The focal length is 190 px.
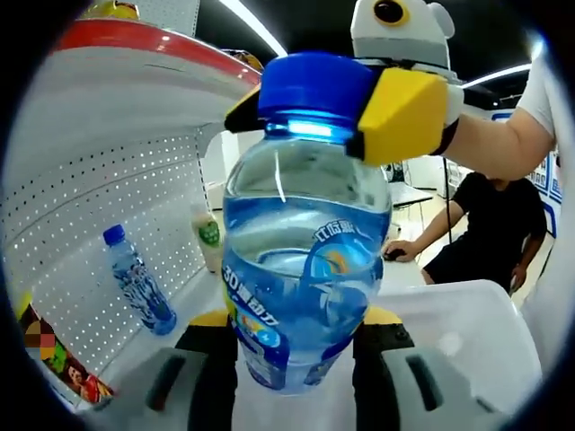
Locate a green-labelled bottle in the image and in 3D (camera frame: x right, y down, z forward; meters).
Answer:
[207,237], at (-0.191, 0.042, 0.390)

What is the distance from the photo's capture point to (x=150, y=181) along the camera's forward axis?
0.324 meters

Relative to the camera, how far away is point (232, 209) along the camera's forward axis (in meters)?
0.063

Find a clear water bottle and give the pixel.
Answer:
(300, 260)

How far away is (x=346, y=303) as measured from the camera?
2.30 inches

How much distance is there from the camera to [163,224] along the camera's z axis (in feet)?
1.203

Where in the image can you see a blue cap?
[315, 86]

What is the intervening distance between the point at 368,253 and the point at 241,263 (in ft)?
0.141

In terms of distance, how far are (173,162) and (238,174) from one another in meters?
0.441

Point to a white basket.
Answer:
[466,314]

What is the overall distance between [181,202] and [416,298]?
529 mm

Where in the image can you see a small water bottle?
[138,284]

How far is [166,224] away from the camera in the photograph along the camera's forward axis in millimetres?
374

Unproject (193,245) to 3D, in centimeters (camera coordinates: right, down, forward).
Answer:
(-27.2, 7.4, 46.0)

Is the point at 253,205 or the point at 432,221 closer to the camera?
the point at 253,205

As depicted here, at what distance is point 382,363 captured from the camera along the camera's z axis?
0.049 metres

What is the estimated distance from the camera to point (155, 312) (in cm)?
22.8

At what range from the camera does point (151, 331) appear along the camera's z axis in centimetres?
23.0

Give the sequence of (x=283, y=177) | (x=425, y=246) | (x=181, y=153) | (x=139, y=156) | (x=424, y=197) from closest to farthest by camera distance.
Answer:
(x=283, y=177)
(x=139, y=156)
(x=181, y=153)
(x=425, y=246)
(x=424, y=197)

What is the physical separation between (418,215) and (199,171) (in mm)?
3305

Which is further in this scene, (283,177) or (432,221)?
(432,221)

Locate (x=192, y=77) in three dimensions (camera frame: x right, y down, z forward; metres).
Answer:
(-0.090, -0.125, 0.115)
